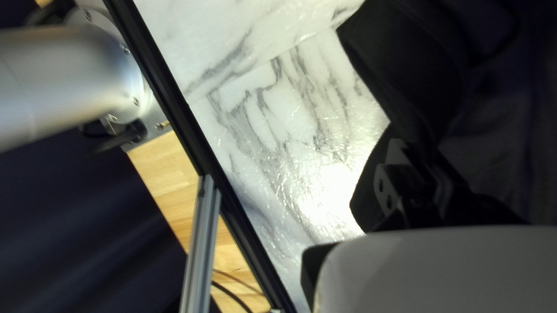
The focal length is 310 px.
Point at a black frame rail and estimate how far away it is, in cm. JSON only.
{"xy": [184, 121], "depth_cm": 33.0}
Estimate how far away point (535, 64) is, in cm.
17.1
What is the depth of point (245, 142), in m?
0.32
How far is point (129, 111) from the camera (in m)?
0.37
